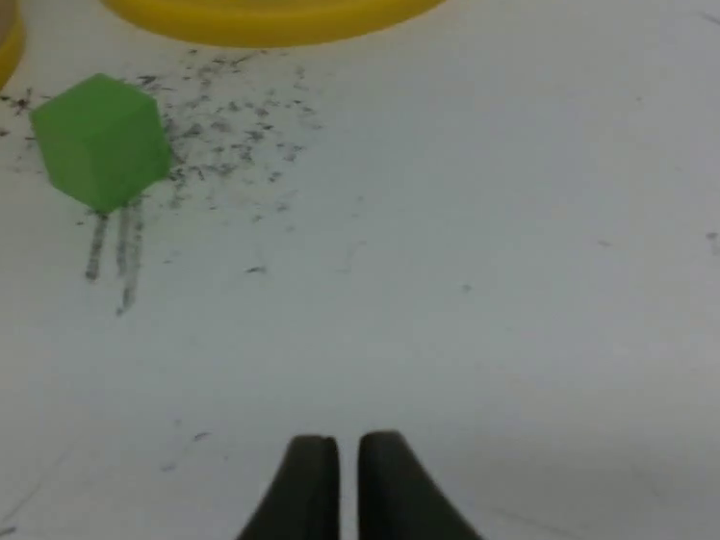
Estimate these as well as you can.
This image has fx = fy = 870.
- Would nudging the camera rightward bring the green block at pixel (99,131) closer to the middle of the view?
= no
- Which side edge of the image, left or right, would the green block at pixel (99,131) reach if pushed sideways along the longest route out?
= right
